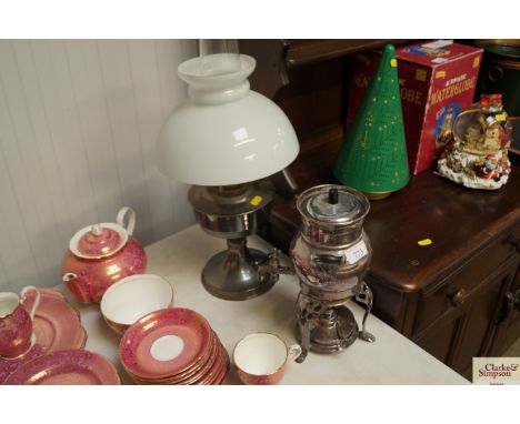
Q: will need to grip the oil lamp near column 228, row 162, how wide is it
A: around 22.4 cm
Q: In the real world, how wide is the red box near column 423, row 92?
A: around 21.5 cm
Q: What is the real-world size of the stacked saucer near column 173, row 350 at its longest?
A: around 17.6 cm
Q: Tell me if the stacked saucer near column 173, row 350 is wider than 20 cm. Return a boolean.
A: false
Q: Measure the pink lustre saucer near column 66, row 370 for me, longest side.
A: around 16.9 cm
